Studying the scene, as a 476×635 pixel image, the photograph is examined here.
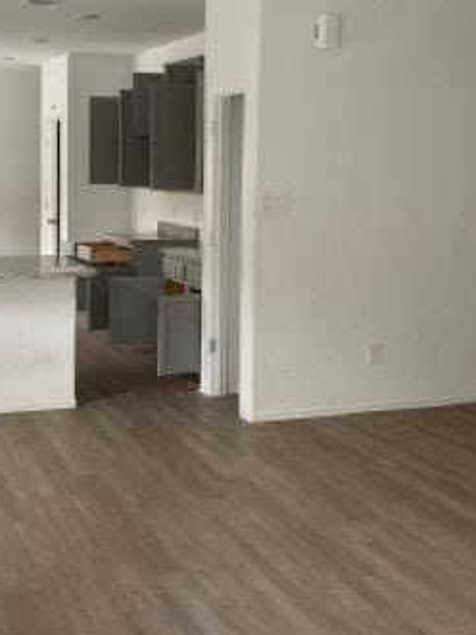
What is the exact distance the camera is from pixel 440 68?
613cm

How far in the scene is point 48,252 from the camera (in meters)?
11.0

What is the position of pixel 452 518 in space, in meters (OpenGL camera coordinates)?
(0.92, -0.86, -4.52)

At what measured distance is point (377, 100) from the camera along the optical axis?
597 cm

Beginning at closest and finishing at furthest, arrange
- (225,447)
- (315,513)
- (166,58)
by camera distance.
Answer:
(315,513) → (225,447) → (166,58)

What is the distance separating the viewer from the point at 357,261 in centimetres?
605

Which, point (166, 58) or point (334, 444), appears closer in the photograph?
point (334, 444)

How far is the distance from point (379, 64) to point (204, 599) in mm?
3542

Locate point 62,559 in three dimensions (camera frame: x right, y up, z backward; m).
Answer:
(-0.68, -0.93, -3.90)

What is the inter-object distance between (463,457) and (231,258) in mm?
1898

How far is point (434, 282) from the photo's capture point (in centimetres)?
632

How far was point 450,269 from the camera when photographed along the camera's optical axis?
635 centimetres

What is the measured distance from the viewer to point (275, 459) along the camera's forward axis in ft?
17.2

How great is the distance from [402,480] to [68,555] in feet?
5.93

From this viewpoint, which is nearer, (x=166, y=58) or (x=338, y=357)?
(x=338, y=357)

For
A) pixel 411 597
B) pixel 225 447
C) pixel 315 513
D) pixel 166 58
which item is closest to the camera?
pixel 411 597

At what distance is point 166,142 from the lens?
6.82 meters

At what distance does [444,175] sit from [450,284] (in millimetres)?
689

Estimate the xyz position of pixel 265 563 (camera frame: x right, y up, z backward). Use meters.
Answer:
(0.10, -0.94, -3.96)

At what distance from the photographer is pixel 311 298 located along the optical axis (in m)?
5.94

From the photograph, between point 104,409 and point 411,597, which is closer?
point 411,597

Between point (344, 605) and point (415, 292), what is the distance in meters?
2.96

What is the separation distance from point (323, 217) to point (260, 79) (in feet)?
2.98
